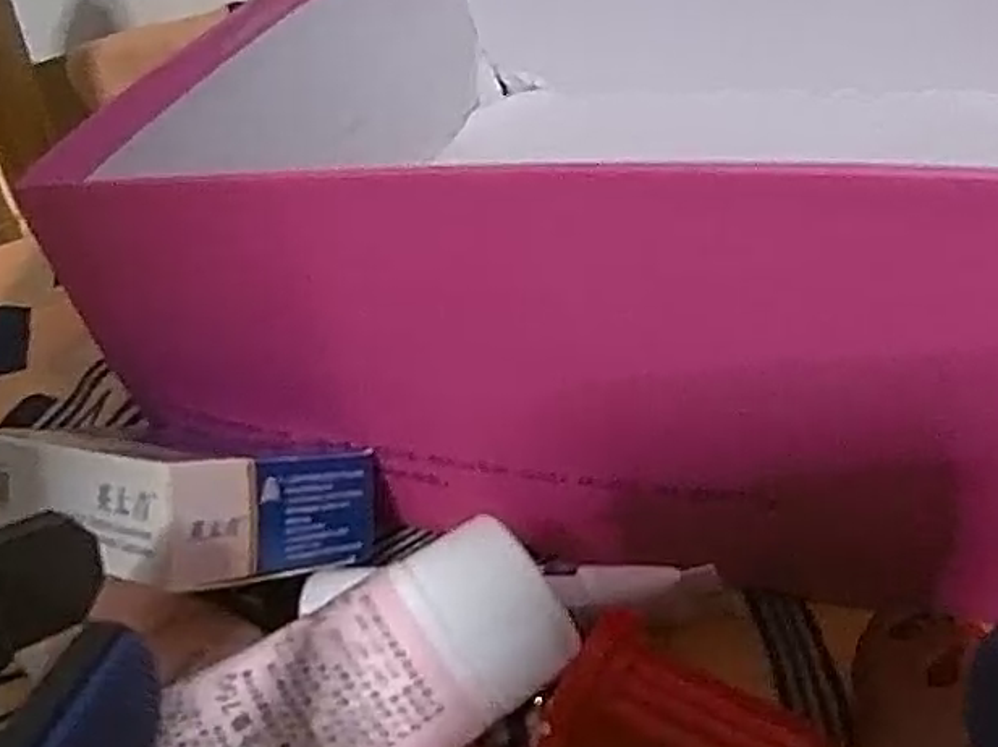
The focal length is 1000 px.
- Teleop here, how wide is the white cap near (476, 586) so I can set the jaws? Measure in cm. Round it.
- 2 cm
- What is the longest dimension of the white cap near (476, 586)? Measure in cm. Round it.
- 3 cm
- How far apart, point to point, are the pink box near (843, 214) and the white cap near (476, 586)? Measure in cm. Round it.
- 8 cm
